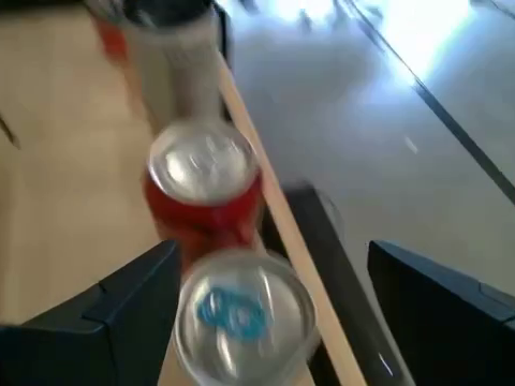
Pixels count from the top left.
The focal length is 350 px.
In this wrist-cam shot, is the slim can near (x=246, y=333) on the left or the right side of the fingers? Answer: left
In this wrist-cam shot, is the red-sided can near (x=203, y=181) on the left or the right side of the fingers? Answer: left
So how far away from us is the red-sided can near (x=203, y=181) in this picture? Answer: 17.2 centimetres
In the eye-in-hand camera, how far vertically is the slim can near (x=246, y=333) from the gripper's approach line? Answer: 3.4 centimetres down
